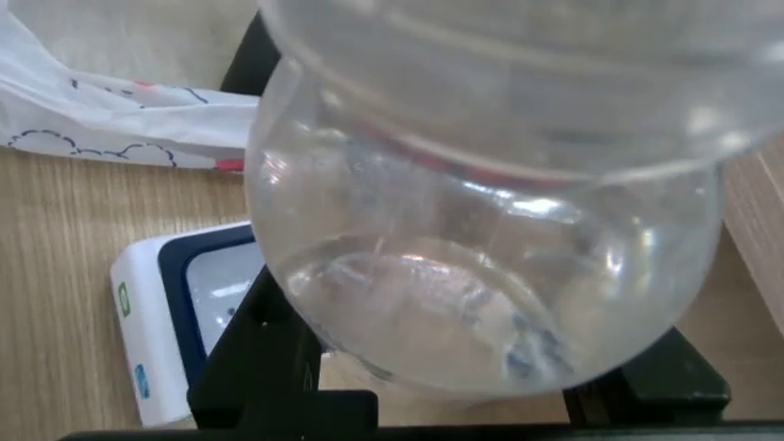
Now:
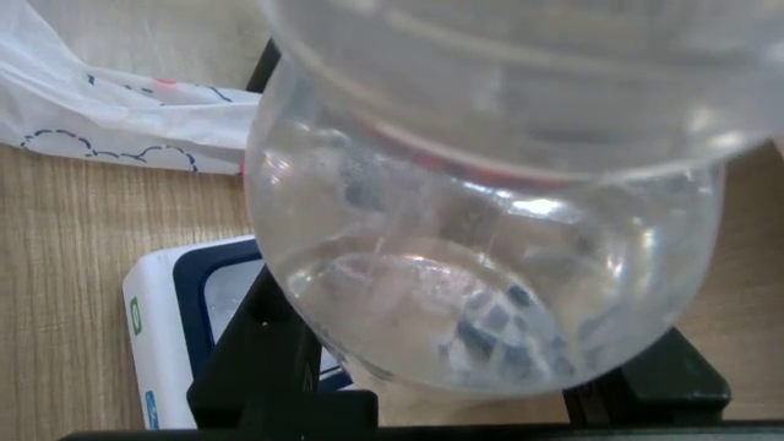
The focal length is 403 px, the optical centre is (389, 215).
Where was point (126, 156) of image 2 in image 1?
[109, 153]
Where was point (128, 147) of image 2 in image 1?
[110, 145]
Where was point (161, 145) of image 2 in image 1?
[141, 143]
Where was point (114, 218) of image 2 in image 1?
[99, 211]
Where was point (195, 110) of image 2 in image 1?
[173, 111]
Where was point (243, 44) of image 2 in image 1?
[216, 44]
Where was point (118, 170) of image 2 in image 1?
[101, 167]
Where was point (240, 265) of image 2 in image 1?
[220, 251]
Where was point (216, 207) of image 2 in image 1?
[195, 199]
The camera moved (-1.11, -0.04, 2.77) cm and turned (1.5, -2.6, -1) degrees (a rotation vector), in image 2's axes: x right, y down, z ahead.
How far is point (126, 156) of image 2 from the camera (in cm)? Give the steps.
In image 1: (109, 153)
Lens distortion: small
With the camera's turn undone = (109, 153) rotated by (-1.5, 2.6, 1) degrees = (137, 161)
Shift in x = 137 - 126 = 11 px
Pixels from centre = 137 - 389 = -252 px
Depth = (focal length · move right - pixels from centre · move ahead) / shift = (403 · (-1.11) - (-252) · 2.77) / 11 = (-447.33 - (-698.04)) / 11 = 250.71 / 11 = 22.8 cm
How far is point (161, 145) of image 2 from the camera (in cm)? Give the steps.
In image 1: (141, 143)
Lens distortion: small
With the camera's turn undone = (141, 143) rotated by (-1.5, 2.6, 1) degrees = (168, 152)
Shift in x = 168 - 161 = 7 px, too small to triangulate
Depth by eye ≈ 22.8 cm
